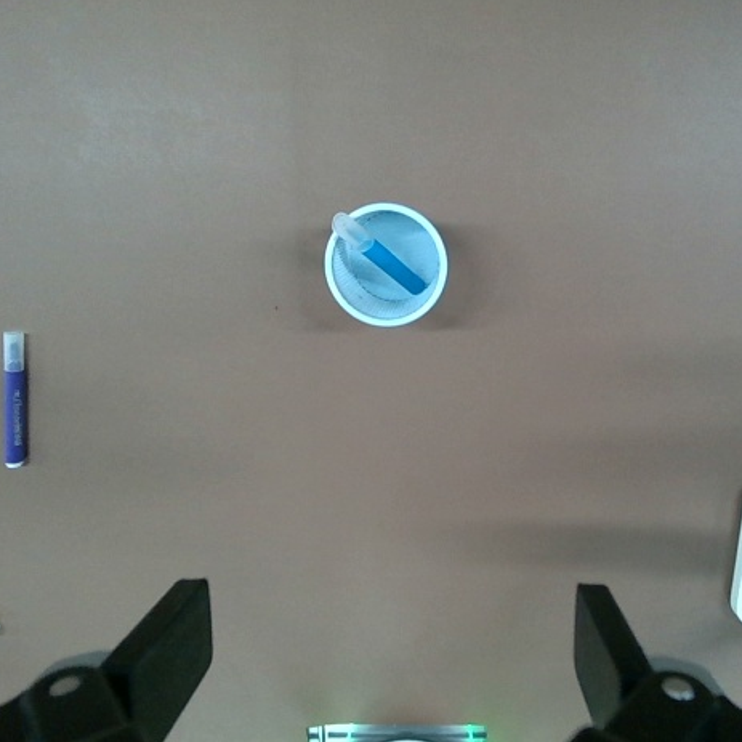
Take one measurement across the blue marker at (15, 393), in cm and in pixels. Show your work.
Real size ≈ 13.1 cm
Edge pixels: (15, 332), (15, 467)
Apparent size = 467 - 332 = 135 px
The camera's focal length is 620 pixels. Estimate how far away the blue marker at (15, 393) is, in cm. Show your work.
Distance from the camera = focal length * real size / apparent size = 620 * 13.1 / 135 = 60.2 cm
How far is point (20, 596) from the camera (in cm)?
63.6
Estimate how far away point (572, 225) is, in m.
0.54
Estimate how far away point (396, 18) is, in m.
0.50
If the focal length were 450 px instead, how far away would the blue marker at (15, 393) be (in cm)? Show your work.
Distance from the camera = focal length * real size / apparent size = 450 * 13.1 / 135 = 43.7 cm
